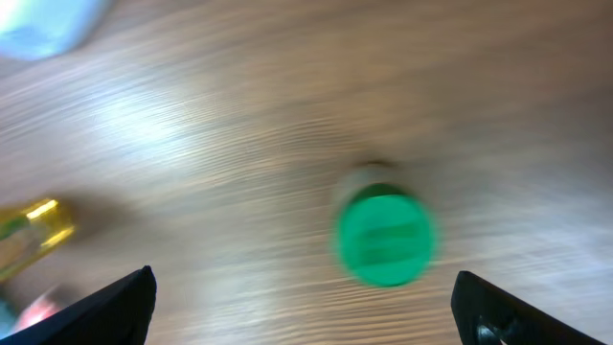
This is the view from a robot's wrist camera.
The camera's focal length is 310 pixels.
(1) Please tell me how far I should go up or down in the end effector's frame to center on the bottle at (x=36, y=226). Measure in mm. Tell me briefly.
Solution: It's 106 mm down in the gripper's frame.
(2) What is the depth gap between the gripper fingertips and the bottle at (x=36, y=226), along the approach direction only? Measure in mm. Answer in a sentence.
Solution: Only counting the approach direction, the bottle at (x=36, y=226) is forward of the fingertip plane by 183 mm.
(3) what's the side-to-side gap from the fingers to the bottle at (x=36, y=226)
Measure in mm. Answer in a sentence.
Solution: Taken left-right from the claw, the bottle at (x=36, y=226) is located 267 mm left.
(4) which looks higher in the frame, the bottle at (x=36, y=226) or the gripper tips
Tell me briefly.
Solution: In the frame, the bottle at (x=36, y=226) appears higher than the gripper tips.
